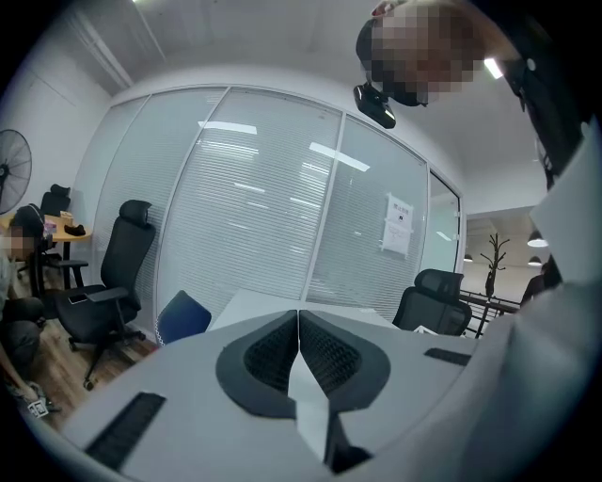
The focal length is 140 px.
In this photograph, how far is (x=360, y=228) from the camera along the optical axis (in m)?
0.991

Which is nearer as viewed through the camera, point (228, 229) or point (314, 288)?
point (228, 229)

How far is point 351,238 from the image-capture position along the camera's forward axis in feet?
3.211

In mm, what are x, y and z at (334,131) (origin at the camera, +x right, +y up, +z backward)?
(282, 888, -958)

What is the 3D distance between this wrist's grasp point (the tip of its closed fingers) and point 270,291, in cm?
85.0

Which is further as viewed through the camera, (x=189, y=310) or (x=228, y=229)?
(x=228, y=229)

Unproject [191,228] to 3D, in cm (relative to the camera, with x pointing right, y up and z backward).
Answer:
(-70.6, 8.8, -80.0)

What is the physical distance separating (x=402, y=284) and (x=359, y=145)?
4.096 ft

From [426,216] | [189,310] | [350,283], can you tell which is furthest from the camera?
[426,216]

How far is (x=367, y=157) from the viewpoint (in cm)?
100.3

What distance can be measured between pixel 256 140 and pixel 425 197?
161.7 cm

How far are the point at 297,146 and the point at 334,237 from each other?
707 millimetres

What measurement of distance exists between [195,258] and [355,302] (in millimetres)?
1174

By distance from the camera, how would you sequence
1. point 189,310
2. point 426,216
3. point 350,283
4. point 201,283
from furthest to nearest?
point 426,216 > point 350,283 > point 201,283 > point 189,310

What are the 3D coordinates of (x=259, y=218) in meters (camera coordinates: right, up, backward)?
(-0.254, 0.145, -0.875)

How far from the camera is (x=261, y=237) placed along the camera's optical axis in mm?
878

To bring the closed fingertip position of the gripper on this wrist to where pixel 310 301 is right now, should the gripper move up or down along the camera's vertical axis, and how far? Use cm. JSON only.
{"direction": "down", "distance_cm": 36.1}

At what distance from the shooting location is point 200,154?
2.614 ft

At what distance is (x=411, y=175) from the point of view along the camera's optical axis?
1.087 metres

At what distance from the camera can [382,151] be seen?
1030 mm

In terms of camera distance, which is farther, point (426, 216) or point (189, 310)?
point (426, 216)

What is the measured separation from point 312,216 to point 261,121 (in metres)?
0.830

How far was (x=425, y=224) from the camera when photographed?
1.116 meters

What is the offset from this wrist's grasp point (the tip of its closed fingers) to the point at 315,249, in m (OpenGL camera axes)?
(0.099, -0.001, -0.820)

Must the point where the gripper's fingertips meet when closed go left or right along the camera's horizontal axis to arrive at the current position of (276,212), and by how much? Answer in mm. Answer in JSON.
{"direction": "left", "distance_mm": 157}

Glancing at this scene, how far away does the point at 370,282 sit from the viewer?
1010mm

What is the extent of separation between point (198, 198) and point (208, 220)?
17.7 centimetres
